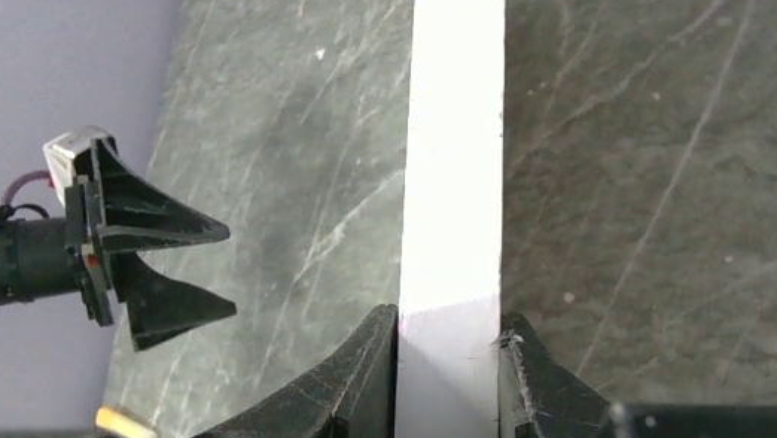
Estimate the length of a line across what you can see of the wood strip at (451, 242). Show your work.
Real size: about 2.0 cm
Edges: (403, 242), (501, 244)
Size in the image = sqrt((501 - 403)^2 + (244 - 242)^2) = 98 px
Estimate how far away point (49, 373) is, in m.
0.739
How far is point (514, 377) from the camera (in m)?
0.101
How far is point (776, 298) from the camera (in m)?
0.323
